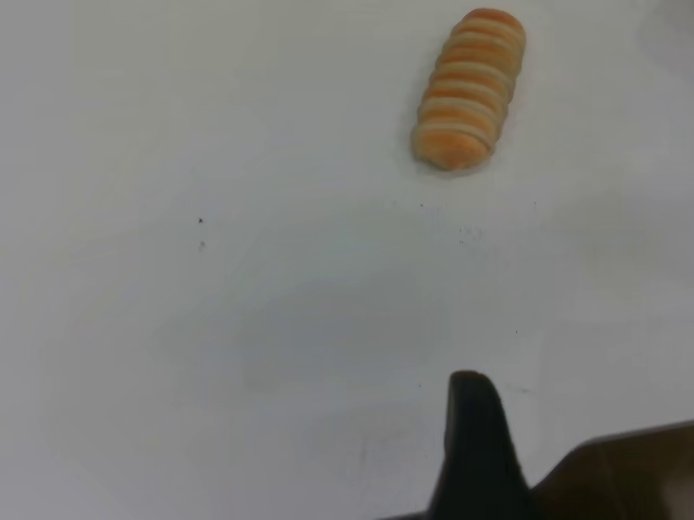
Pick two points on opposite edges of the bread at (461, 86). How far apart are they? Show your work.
True size ≈ 5.9 cm
Opposite edges: (430, 76), (509, 102)
Size in the image = √((509 − 430)² + (102 − 76)²) = 83 px
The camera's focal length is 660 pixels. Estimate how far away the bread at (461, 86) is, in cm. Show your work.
Distance = focal length × true size / size in the image = 660 × 5.9 / 83 = 46.9 cm
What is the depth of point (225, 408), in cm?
40.7
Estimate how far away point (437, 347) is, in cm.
41.8
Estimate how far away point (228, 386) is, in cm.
41.4
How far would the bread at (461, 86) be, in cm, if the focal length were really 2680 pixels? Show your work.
Distance = focal length × true size / size in the image = 2680 × 5.9 / 83 = 190.5 cm
